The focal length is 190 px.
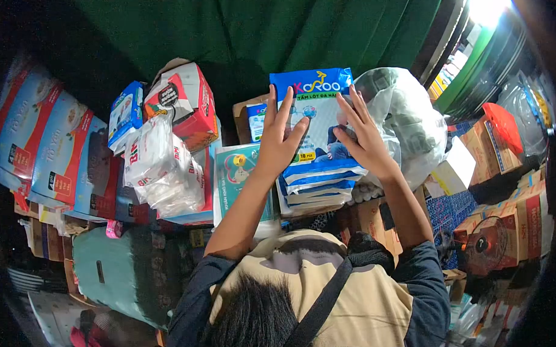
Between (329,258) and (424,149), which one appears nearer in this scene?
(329,258)

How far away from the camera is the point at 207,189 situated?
0.652m

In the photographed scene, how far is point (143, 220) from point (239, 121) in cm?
75.1

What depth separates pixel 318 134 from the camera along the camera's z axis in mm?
322

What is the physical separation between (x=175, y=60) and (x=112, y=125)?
0.331 meters

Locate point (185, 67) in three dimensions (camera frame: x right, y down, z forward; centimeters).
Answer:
(-34.8, -40.0, 55.8)

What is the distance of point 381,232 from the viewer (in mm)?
856

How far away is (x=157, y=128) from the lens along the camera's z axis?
1.392 feet

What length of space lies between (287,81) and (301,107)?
0.203 feet

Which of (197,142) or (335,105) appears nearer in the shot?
(335,105)

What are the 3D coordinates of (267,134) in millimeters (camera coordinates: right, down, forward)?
(-18, -68, 320)

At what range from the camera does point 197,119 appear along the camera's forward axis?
0.557 m

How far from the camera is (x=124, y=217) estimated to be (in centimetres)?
71.6

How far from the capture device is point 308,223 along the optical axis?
4.408 feet

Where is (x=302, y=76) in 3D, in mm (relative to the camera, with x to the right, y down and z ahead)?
(47, -187, 322)

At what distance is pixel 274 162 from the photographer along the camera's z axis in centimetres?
31.4

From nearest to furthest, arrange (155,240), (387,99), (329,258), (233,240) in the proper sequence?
(329,258) → (233,240) → (387,99) → (155,240)

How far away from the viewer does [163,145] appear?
42.9cm

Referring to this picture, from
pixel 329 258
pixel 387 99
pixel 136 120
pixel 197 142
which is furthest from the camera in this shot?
pixel 197 142

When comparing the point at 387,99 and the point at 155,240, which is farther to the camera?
the point at 155,240

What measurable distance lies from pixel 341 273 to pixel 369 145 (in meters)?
0.220

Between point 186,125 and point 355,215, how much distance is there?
2.996 ft

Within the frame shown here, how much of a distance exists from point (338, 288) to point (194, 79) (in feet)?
2.291
